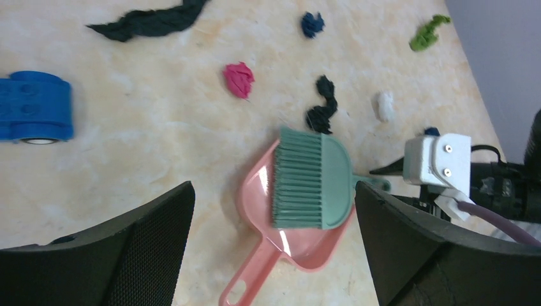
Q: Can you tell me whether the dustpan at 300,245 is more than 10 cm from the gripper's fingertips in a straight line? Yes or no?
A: Yes.
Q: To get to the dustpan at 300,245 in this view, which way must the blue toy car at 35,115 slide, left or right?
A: Right.
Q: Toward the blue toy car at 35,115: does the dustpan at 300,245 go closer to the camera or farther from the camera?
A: Closer.
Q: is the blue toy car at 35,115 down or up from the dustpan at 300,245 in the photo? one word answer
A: Up.
